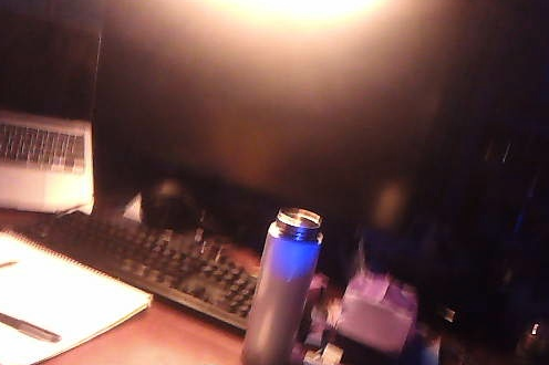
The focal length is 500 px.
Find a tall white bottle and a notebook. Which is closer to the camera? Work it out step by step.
Tall white bottle: at (293, 242), depth: about 59.4 cm
Notebook: at (34, 284), depth: about 69.4 cm
Compare the depths: 59.4 < 69.4
Closer: tall white bottle
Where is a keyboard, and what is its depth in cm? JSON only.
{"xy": [185, 270], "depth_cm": 79.6}
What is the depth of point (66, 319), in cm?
63.6
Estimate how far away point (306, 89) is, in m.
0.921
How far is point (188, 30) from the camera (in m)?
0.971
